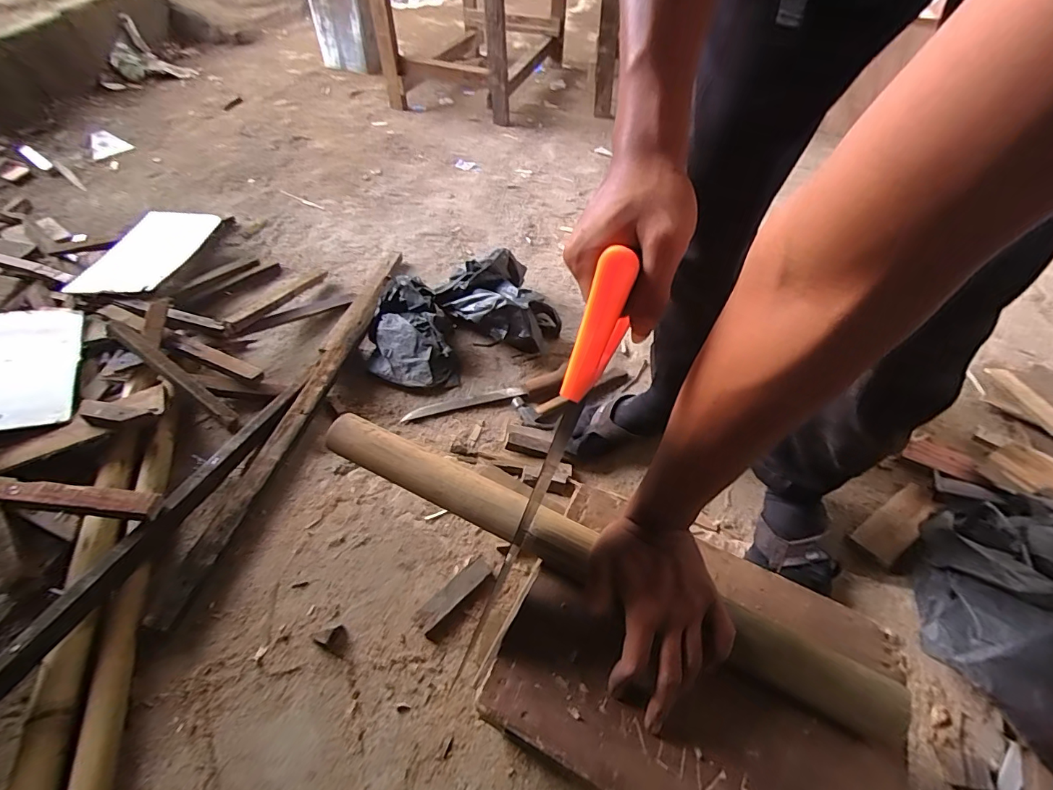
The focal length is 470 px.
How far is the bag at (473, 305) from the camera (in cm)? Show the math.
Endpoints: (367, 366), (558, 314)
Real size ≈ 41.9 cm
Apparent size = sqrt((558 - 367)^2 + (366 - 314)^2) = 198 px
Depth = focal length * real size / apparent size = 470 * 41.9 / 198 = 99.5 cm
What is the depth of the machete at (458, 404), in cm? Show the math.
Endpoints: (399, 422), (566, 371)
Real size ≈ 33.4 cm
Apparent size = sqrt((566 - 399)^2 + (422 - 371)^2) = 175 px
Depth = focal length * real size / apparent size = 470 * 33.4 / 175 = 89.7 cm
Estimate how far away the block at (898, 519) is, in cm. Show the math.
Endpoints: (928, 488), (867, 553)
Real size ≈ 14.3 cm
Apparent size = sqrt((928 - 867)^2 + (553 - 488)^2) = 89 px
Depth = focal length * real size / apparent size = 470 * 14.3 / 89 = 75.5 cm
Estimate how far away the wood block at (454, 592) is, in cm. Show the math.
Endpoints: (486, 560), (419, 628)
Real size ≈ 12.9 cm
Apparent size = sqrt((486 - 419)^2 + (628 - 560)^2) = 95 px
Depth = focal length * real size / apparent size = 470 * 12.9 / 95 = 63.8 cm
